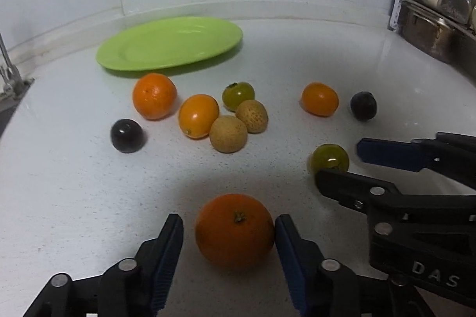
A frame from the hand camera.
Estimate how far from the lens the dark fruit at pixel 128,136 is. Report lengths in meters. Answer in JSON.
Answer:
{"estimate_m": 0.172}
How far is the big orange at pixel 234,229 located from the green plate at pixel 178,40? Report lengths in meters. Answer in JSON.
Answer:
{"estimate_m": 0.329}
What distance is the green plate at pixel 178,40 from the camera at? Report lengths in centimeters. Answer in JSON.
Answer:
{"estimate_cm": 33.9}
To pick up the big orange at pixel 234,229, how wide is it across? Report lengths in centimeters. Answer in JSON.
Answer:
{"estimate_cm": 3.9}
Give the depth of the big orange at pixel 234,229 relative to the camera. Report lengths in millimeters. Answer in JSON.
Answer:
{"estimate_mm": 106}
